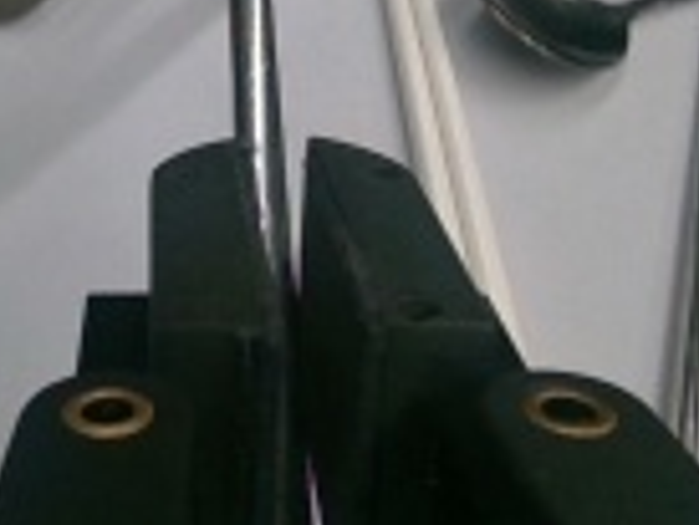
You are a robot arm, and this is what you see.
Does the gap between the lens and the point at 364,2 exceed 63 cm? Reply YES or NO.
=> NO
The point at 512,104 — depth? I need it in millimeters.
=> 267 mm
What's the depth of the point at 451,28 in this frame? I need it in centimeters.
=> 27.4 cm
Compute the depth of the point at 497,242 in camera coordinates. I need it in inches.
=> 9.6 in
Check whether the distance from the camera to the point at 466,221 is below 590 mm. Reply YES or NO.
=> YES
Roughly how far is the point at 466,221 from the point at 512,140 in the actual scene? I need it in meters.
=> 0.030 m
